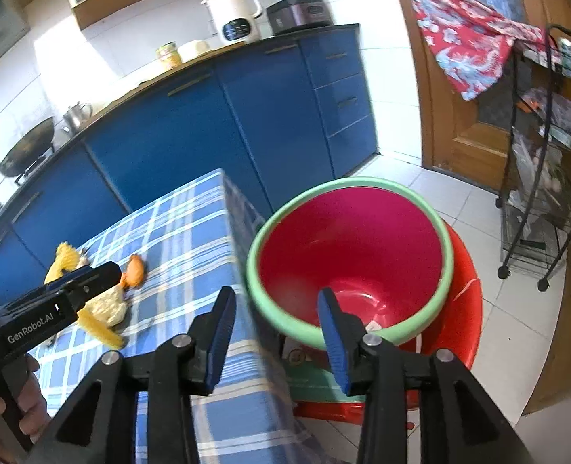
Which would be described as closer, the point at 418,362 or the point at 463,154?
the point at 418,362

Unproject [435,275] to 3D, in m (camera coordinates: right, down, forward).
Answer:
(0.192, 0.055, 0.271)

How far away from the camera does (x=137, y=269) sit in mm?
295

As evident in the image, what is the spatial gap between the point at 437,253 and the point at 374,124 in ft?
3.940

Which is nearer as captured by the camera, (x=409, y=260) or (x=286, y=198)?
(x=409, y=260)

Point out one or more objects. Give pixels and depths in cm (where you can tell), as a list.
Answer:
- basin [353, 253]: 43.1 cm
- red stool [466, 286]: 23.0 cm
- black wire rack [542, 181]

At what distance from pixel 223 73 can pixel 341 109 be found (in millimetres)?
606

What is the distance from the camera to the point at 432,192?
1.018m

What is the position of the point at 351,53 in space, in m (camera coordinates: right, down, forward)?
(0.329, -0.860, 0.943)

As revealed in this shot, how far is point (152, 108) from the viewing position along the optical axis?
596 millimetres

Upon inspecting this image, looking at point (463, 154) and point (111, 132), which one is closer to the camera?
point (111, 132)

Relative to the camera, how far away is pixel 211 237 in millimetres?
324

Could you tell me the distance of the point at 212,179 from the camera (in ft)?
1.536

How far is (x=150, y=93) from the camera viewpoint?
571 millimetres

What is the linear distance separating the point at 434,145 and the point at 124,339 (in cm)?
135.4

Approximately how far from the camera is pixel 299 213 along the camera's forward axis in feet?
1.194

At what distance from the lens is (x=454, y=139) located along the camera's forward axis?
90.7 centimetres

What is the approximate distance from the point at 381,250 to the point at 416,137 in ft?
3.329
